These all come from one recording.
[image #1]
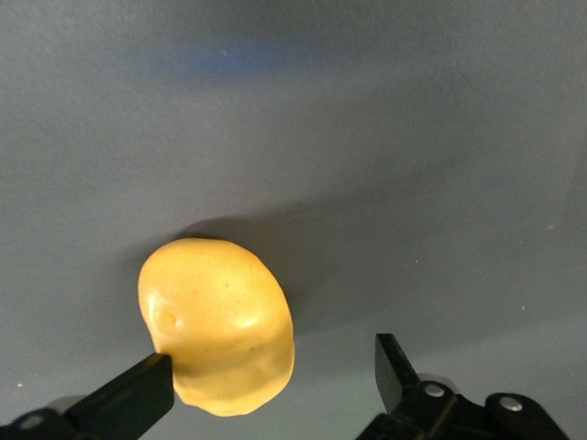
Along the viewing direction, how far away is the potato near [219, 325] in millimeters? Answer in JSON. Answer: {"value_mm": 137}
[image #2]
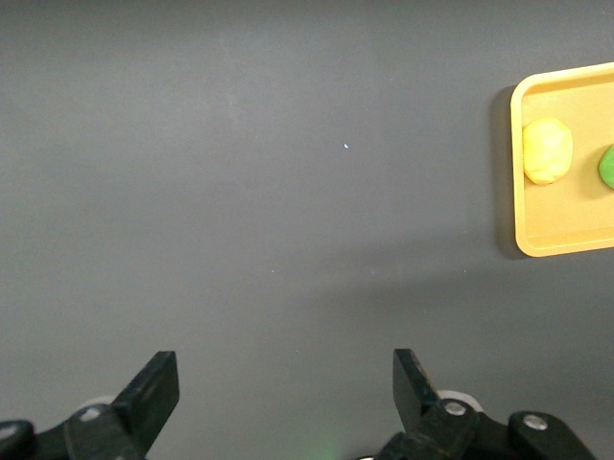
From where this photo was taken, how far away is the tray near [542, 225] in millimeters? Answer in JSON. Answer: {"value_mm": 577}
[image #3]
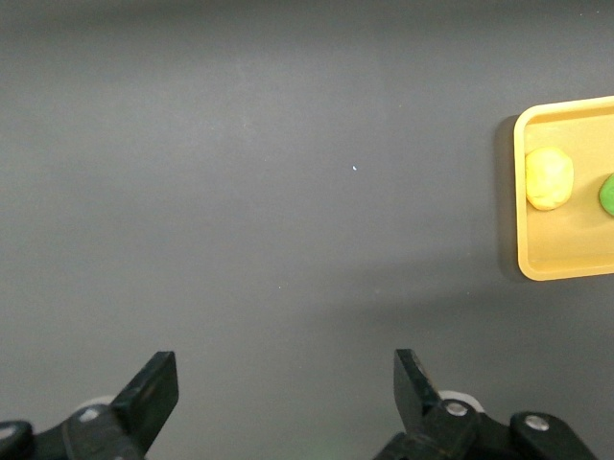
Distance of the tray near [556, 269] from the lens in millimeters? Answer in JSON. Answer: {"value_mm": 571}
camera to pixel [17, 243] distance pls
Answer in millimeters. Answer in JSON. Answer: {"value_mm": 612}
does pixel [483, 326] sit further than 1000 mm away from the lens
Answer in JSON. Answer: {"value": false}
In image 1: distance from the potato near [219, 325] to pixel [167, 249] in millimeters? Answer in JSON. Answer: {"value_mm": 38}
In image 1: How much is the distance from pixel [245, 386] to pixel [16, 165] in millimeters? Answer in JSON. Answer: {"value_mm": 124}
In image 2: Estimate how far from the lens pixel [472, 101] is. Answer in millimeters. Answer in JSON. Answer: {"value_mm": 544}
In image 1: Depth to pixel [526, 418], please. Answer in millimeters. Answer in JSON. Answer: {"value_mm": 91}
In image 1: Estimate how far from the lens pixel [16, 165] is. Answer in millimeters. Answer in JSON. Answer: {"value_mm": 132}
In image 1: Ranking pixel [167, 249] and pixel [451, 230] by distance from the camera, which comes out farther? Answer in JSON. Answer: {"value": "pixel [451, 230]"}
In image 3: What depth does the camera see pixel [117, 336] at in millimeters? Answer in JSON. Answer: {"value_mm": 634}
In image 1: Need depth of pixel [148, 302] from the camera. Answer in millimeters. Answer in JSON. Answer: {"value_mm": 140}
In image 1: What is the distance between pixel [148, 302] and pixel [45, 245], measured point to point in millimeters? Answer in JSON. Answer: {"value_mm": 57}
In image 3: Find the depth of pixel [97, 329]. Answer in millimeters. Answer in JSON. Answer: {"value_mm": 633}
